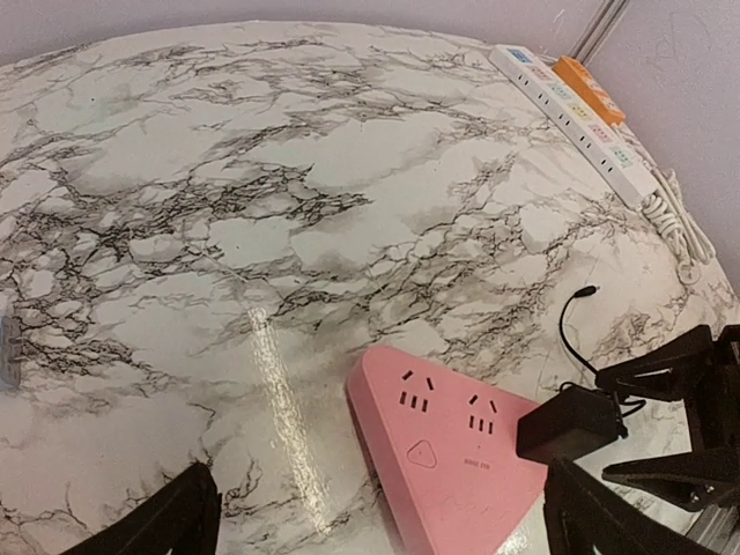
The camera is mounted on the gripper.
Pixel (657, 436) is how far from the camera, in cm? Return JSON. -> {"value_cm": 27.2}
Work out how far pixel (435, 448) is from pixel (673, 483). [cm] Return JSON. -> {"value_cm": 14.6}
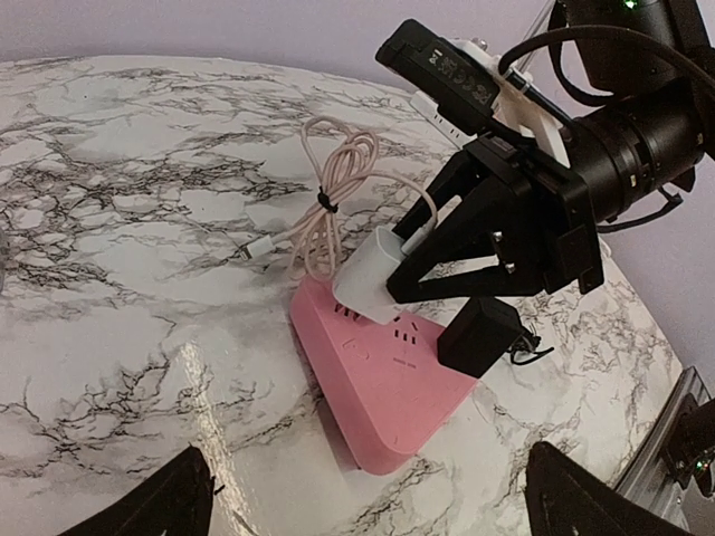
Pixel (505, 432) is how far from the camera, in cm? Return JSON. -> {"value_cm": 26.6}
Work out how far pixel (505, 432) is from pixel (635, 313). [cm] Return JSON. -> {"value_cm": 41.5}
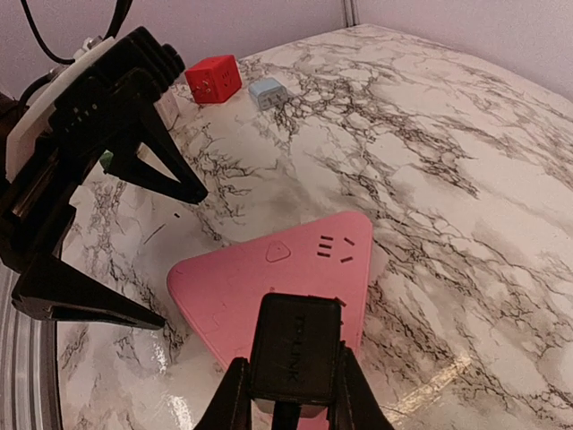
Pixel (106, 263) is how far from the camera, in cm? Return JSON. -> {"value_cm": 26.2}
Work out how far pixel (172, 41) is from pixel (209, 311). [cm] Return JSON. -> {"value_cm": 64.1}
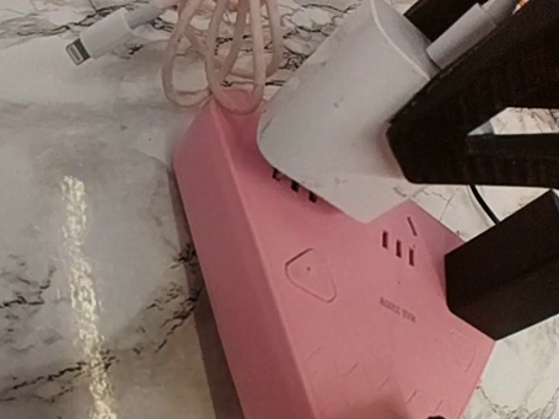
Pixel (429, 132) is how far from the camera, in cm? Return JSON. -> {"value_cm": 7.6}
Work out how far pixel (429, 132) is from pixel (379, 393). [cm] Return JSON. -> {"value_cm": 6.4}
